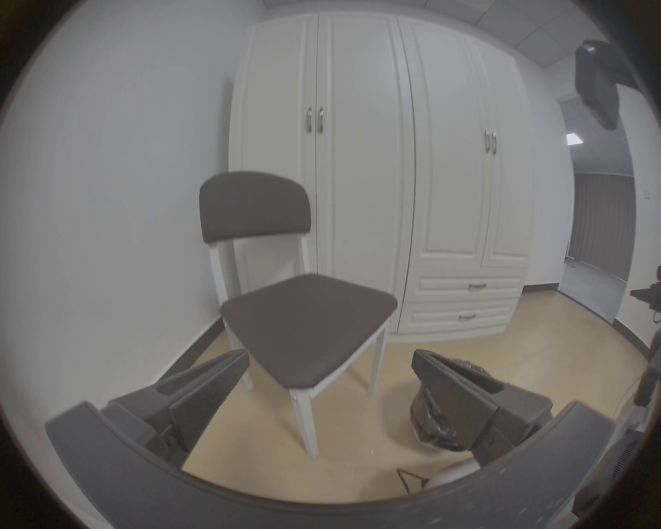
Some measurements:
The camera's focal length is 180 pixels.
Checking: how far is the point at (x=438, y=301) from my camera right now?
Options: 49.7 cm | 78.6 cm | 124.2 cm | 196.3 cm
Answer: 78.6 cm
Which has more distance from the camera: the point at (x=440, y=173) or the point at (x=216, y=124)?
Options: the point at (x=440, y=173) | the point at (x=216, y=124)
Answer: the point at (x=216, y=124)
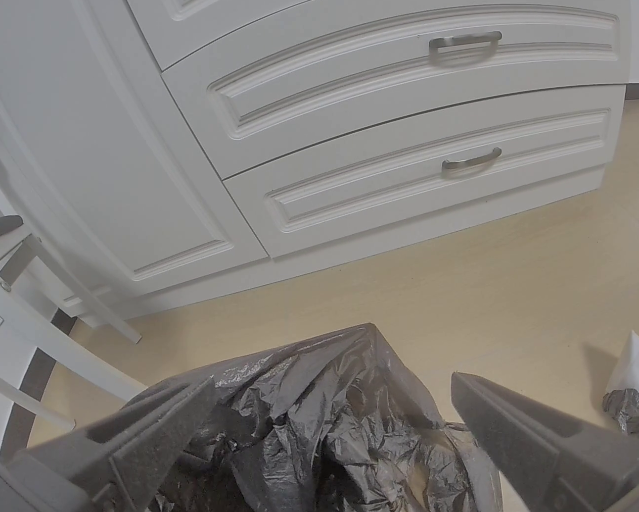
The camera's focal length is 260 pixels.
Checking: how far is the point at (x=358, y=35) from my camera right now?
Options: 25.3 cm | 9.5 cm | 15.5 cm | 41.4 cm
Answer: 25.3 cm
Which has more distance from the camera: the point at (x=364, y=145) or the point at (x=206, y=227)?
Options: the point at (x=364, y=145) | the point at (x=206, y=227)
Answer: the point at (x=206, y=227)
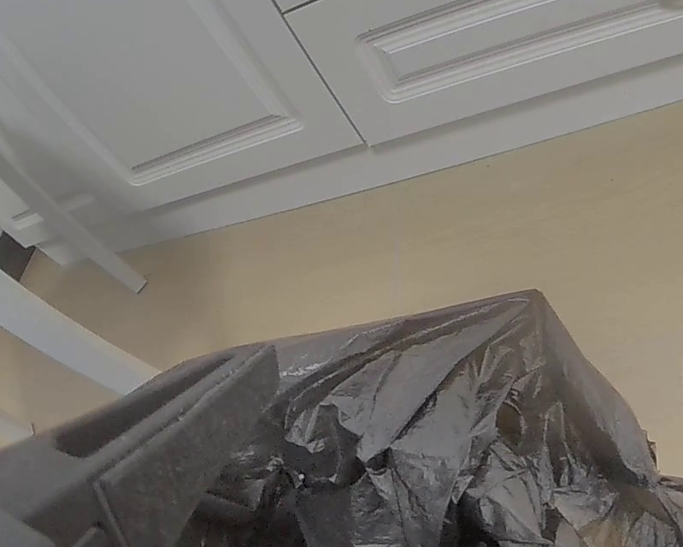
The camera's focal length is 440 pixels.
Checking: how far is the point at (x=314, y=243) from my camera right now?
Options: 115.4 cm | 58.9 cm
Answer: 58.9 cm
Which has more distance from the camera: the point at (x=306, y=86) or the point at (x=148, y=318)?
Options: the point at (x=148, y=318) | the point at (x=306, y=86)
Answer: the point at (x=148, y=318)
